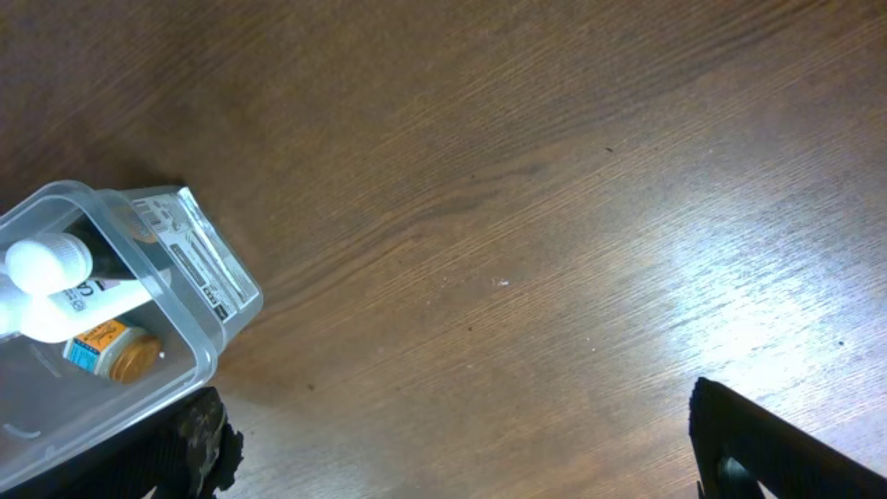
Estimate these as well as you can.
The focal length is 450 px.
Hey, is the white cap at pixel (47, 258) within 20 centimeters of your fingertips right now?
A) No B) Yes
A
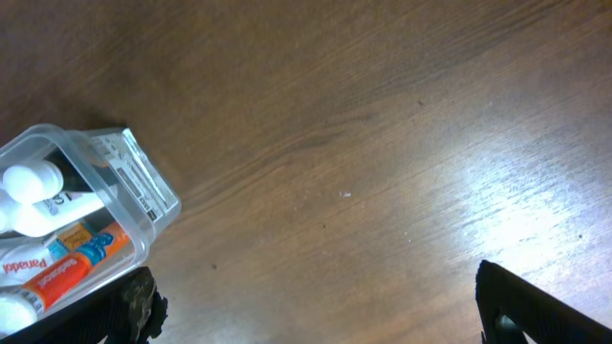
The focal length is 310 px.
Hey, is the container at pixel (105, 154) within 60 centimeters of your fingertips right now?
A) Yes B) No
A
